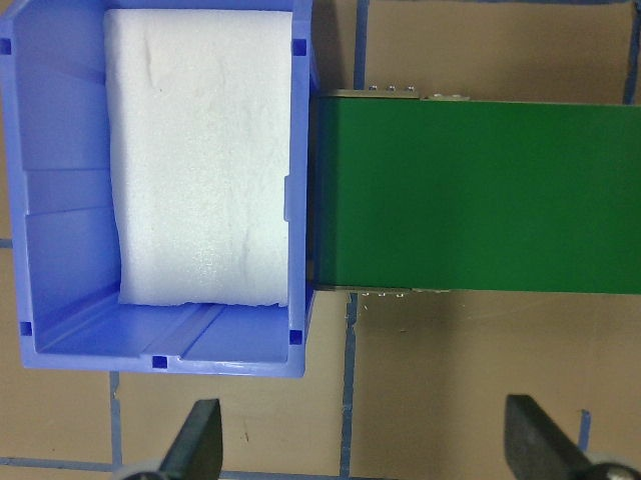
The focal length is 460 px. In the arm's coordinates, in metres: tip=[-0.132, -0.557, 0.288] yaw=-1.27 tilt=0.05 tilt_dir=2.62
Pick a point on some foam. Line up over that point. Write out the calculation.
Foam: pixel (198, 79)
Going straight down, the gripper lands at: (349, 276)
Gap right in the picture ≈ -0.127 m
Gap up in the picture ≈ 0.162 m
Picture right, in the arm's axes = (cos(yaw), sin(yaw)) = (cos(-1.27), sin(-1.27)) = (0.296, -0.955)
Picture up, in the arm's axes = (-sin(yaw), cos(yaw)) = (0.955, 0.296)
Move = gap right × picture right + gap up × picture up = -0.127 × (0.296, -0.955) + 0.162 × (0.955, 0.296) = (0.117, 0.169) m
Target = tip + move = (-0.132, -0.557) + (0.117, 0.169) = (-0.015, -0.388) m
Length of the move = √(0.117² + 0.169²) = 0.206 m
Lined up before the move (within 0.02 m)? 0.206 ≥ 0.02, so no
